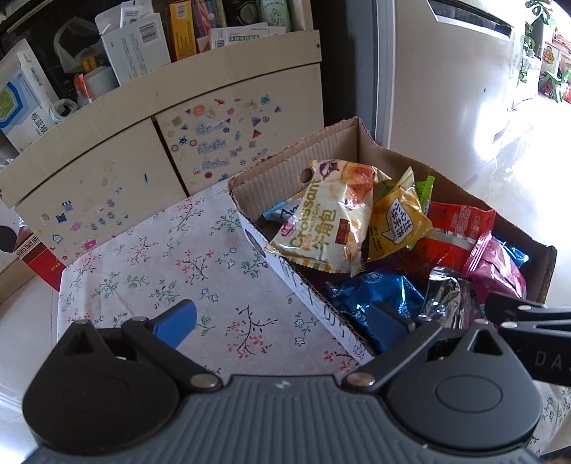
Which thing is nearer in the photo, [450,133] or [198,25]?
[198,25]

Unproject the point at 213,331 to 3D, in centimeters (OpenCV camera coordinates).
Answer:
(-7.0, 9.3, 25.4)

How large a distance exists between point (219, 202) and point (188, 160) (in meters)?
0.081

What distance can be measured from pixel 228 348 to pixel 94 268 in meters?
0.272

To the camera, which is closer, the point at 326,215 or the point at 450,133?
the point at 326,215

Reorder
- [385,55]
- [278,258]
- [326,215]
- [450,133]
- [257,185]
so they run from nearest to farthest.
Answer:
[326,215], [278,258], [257,185], [385,55], [450,133]

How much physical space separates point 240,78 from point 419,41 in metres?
0.282

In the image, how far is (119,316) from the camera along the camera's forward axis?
0.910 feet

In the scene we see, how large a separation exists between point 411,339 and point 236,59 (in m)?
0.375

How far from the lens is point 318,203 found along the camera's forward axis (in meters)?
0.207

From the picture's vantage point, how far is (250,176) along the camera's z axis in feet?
0.880

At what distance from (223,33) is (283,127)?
18.8cm

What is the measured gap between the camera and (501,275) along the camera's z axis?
0.454 feet

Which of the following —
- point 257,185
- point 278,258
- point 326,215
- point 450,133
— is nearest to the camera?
point 326,215

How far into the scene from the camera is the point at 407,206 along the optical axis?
0.637 ft

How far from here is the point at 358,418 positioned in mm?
46

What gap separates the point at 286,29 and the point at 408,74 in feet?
0.671

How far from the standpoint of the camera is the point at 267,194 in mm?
290

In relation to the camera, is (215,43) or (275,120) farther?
(275,120)

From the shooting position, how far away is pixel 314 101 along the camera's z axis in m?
0.404

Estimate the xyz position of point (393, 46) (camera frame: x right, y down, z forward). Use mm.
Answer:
(160, -278, 283)

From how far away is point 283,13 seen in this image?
302 millimetres

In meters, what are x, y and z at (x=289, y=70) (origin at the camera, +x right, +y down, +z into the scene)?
(0.012, -0.256, 0.346)
